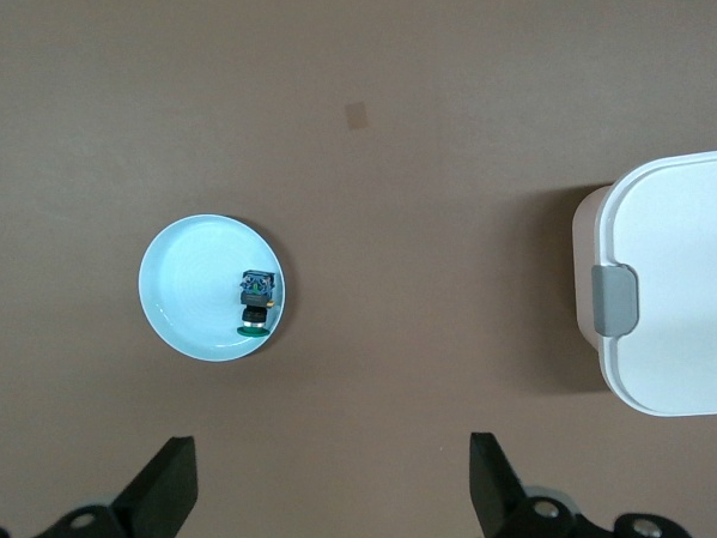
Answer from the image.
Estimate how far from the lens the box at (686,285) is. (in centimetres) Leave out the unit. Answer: 39.1
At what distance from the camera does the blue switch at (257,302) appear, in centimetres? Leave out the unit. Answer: 55.9
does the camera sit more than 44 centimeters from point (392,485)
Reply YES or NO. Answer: YES.
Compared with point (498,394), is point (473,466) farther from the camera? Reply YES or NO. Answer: NO.
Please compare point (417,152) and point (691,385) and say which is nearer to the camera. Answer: point (691,385)
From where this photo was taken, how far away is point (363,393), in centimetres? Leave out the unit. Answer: 59.7
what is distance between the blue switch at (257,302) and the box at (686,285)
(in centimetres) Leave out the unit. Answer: 43.7
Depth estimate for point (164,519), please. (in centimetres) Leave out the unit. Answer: 12.7
